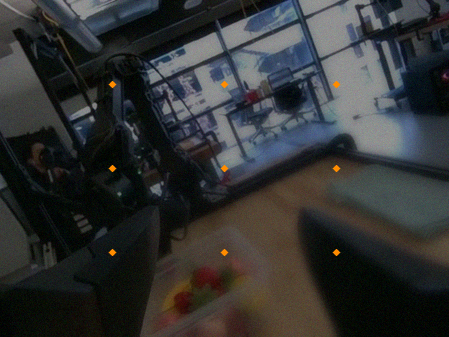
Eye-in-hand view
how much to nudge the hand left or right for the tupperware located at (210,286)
left by 1.0 centimeters
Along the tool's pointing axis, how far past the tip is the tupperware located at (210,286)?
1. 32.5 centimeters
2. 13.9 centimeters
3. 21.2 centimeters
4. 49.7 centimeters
3
